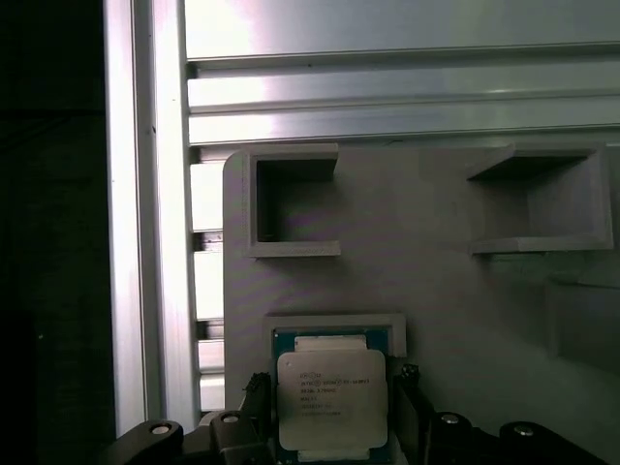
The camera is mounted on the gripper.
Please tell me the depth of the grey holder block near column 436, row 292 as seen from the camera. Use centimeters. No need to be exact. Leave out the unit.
17

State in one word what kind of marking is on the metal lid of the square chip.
Text

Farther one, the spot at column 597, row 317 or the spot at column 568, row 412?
spot at column 568, row 412

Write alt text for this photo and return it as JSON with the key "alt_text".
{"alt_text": "A black robotic gripper around a computer processor in a grey holder, on a grey plate with other raised brackets, beside silver metal rails."}

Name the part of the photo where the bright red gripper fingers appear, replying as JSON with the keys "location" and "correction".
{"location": "bottom edge", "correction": "The gripper fingers are black, not bright red."}

